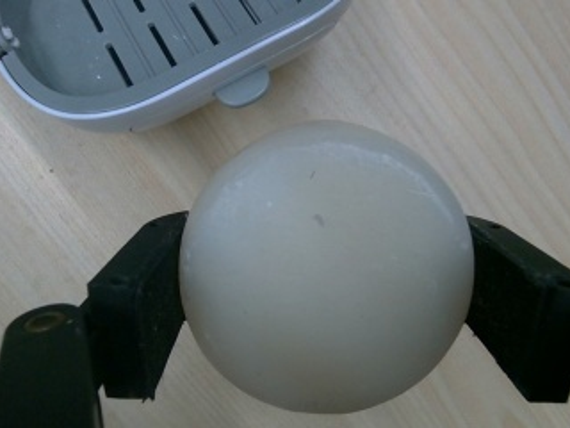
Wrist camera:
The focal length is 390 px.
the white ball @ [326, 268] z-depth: 7.6 centimetres
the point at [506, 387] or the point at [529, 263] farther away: the point at [506, 387]
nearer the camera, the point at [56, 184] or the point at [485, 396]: the point at [56, 184]
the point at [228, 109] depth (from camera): 17.8 centimetres
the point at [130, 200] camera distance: 17.3 centimetres
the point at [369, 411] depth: 18.9 centimetres
